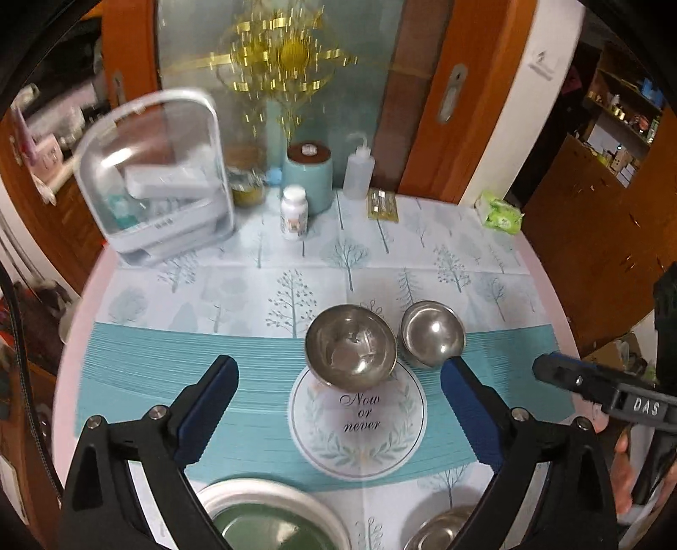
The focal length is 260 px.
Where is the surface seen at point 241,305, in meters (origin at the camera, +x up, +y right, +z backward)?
(-0.030, -0.155, -0.405)

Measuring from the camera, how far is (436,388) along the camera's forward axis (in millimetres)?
367

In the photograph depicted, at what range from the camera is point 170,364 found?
329 millimetres

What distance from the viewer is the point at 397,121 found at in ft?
1.674

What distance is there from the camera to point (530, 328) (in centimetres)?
45.4

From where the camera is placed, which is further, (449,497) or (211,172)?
(211,172)

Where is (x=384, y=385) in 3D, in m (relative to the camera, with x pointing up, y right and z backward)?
(-0.146, 0.071, -0.362)

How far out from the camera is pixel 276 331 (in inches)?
15.30

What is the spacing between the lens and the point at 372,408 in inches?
13.44

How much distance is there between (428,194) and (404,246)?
0.239 meters

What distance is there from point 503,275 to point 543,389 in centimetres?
28.4

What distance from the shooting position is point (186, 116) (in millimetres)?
297

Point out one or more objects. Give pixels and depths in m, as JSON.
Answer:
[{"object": "steel bowls", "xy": [351, 348], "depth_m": 0.353}]

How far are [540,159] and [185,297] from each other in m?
2.496

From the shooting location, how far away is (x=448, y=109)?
452mm

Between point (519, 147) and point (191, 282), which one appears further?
point (519, 147)

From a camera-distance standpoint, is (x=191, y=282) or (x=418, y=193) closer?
(x=191, y=282)

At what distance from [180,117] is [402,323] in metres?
0.476
